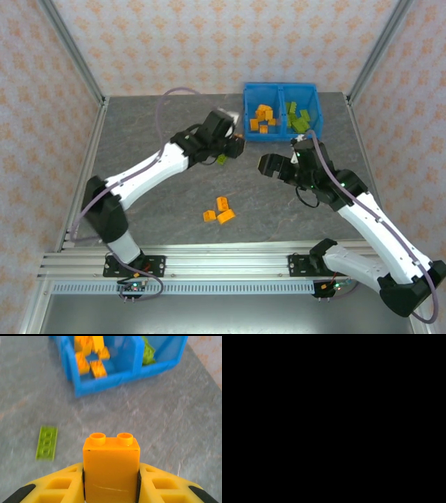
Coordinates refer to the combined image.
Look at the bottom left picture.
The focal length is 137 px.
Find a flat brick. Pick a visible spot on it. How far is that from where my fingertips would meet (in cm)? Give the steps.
Where the fingertips would meet: at (111, 470), depth ≈ 9.4 cm
Flat brick: at (46, 442), depth ≈ 26.4 cm
Forward = object depth - fingertip depth = 26.4 - 9.4 = 17.0 cm
Right of the fingertips ≈ -12.2 cm
Down from the fingertips ≈ 1.0 cm
Total distance = √(forward² + right² + down²) = √(17.0² + (-12.2)² + 1.0²) = 20.9 cm
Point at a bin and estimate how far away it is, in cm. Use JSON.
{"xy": [104, 383], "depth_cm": 30.2}
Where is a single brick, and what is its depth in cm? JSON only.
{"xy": [111, 469], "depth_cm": 7.5}
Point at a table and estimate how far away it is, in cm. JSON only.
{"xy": [173, 423], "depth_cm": 38.2}
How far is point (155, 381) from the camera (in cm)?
41.2
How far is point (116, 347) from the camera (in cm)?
35.3
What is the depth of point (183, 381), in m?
0.444
